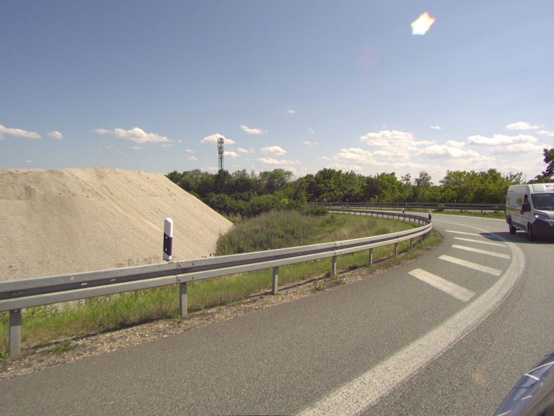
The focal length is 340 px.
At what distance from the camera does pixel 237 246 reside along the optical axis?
36605 millimetres

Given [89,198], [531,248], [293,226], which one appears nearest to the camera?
[531,248]

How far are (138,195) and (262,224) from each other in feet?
47.2

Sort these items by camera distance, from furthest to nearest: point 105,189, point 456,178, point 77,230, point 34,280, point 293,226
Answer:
1. point 456,178
2. point 293,226
3. point 105,189
4. point 77,230
5. point 34,280

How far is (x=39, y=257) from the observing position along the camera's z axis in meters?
21.9

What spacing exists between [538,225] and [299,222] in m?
27.2

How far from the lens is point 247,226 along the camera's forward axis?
4193cm

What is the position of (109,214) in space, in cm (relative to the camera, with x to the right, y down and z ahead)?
(-1458, 50, 2921)

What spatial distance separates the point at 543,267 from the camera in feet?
28.4

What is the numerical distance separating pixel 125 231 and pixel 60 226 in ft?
16.0

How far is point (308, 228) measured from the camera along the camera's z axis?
4060cm

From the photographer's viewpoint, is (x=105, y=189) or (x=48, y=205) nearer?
(x=48, y=205)

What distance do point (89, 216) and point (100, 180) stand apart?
321 inches

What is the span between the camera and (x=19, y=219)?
77.6ft

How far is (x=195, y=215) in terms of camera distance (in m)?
46.5

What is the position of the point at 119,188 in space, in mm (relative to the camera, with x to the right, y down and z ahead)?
(-16670, -1968, 35579)

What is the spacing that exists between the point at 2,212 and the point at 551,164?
67.2 metres

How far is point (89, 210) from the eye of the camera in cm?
2767

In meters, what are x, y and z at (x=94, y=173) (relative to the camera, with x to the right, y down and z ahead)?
(-19.05, -3.46, 34.92)

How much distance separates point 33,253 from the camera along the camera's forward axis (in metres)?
21.9

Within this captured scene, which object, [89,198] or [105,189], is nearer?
[89,198]

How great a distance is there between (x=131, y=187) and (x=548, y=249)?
123 ft
